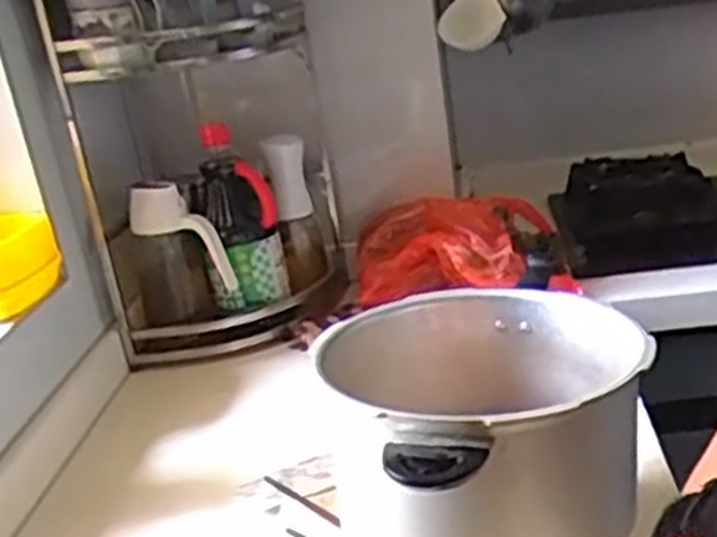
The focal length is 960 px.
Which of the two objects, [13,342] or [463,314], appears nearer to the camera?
[463,314]

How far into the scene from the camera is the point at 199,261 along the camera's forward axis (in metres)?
1.202

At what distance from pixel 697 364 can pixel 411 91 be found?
58.2 centimetres

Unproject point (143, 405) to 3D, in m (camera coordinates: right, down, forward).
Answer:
(-0.241, 0.157, 1.128)

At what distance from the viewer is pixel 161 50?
1.087 m

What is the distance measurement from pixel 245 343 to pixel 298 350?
66 millimetres

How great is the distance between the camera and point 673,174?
4.653 ft

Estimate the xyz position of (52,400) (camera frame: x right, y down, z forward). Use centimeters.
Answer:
(-30.8, 13.6, 102.5)

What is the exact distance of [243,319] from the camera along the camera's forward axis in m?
1.201

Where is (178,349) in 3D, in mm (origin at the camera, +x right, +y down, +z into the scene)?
(-215, 100, 1206)

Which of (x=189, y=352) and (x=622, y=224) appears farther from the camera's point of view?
(x=622, y=224)

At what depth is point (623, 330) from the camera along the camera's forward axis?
69.2cm

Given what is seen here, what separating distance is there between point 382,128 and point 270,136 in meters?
0.215

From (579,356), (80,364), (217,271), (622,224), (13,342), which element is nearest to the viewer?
(579,356)

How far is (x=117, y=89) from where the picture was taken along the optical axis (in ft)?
3.617

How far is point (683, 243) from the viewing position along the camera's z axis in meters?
1.400

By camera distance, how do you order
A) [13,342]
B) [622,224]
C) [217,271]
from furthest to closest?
[622,224], [217,271], [13,342]

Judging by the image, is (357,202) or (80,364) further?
(357,202)

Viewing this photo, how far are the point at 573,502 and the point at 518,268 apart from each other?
0.560 metres

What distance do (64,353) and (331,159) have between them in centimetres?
48.5

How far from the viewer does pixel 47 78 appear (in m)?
1.152

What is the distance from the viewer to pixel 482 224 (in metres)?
1.243

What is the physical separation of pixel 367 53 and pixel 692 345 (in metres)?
0.594
